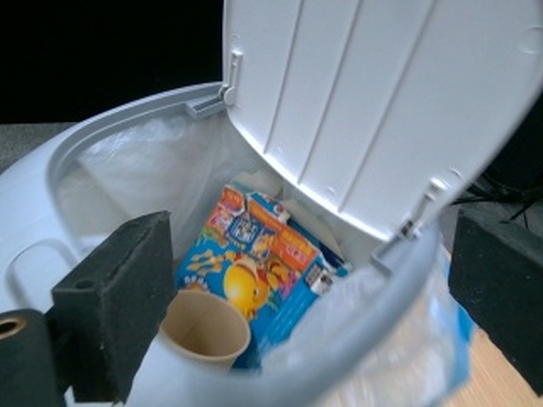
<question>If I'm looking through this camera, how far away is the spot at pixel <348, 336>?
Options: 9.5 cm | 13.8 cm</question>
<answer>13.8 cm</answer>
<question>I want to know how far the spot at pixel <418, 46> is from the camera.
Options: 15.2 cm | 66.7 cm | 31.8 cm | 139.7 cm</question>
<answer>15.2 cm</answer>
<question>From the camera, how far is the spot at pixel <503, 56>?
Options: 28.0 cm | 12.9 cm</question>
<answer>12.9 cm</answer>
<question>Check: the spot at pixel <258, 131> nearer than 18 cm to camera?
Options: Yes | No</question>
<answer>No</answer>
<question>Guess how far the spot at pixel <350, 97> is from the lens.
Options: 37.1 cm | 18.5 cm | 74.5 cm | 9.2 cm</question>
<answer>18.5 cm</answer>
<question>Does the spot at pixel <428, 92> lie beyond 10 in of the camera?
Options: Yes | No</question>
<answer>No</answer>
